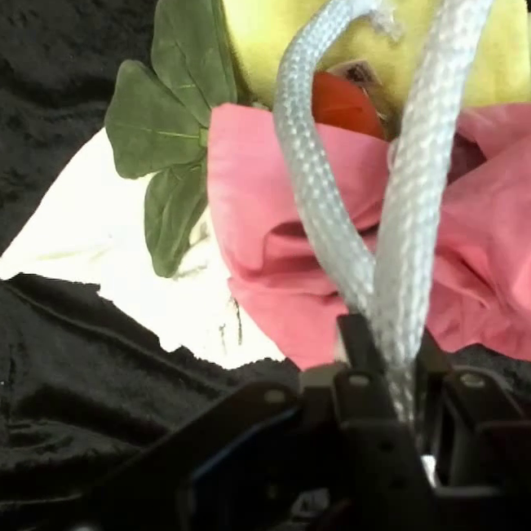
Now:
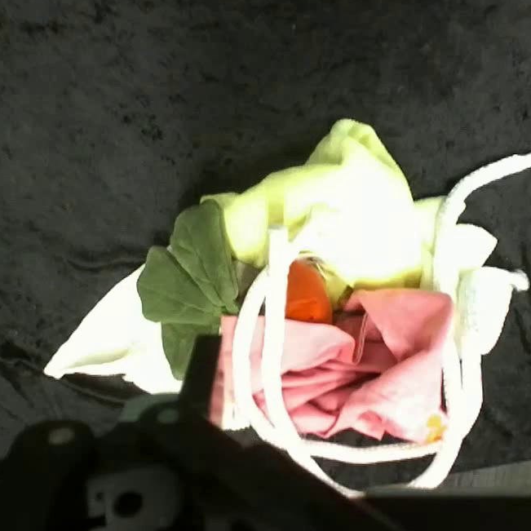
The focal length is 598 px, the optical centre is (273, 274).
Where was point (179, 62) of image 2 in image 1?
out of view
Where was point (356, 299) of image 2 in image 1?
hidden
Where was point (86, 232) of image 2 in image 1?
[43, 61]
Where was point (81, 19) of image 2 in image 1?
out of view
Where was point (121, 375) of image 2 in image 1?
[93, 287]
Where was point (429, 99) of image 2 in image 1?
out of view
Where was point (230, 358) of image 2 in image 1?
[219, 205]
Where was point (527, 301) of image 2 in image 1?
out of view
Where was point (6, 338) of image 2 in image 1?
out of view
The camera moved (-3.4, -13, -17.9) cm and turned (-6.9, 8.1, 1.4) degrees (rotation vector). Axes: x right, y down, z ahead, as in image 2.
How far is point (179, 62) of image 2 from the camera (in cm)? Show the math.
In image 1: out of view, so can't triangulate
Depth by eye ≈ 44.7 cm
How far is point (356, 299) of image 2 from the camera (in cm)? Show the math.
In image 1: hidden, so can't triangulate
Depth by eye ≈ 47.9 cm
